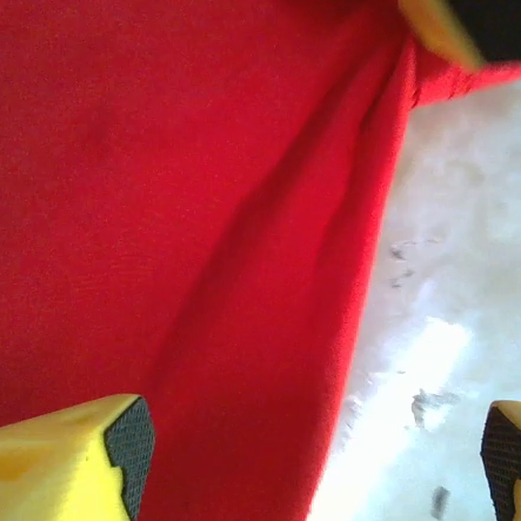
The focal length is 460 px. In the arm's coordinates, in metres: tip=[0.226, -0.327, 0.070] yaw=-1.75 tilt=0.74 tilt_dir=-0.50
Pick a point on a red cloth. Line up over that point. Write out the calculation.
Red cloth: pixel (173, 138)
Going straight down, the gripper lands at: (269, 402)
Gap right in the picture ~ -0.035 m
Gap up in the picture ~ 0.084 m
Picture right, in the arm's axes = (cos(yaw), sin(yaw)) = (cos(-1.75), sin(-1.75)) = (-0.178, -0.984)
Picture up, in the arm's axes = (-sin(yaw), cos(yaw)) = (0.984, -0.178)
Move = gap right * picture right + gap up * picture up = -0.035 * (-0.178, -0.984) + 0.084 * (0.984, -0.178) = (0.089, 0.019) m
New position = tip + move = (0.226, -0.327) + (0.089, 0.019) = (0.315, -0.308) m
Distance to move = sqrt(0.089**2 + 0.019**2) = 0.091 m
Lined up already (within 0.02 m)? 0.091 >= 0.02, so no
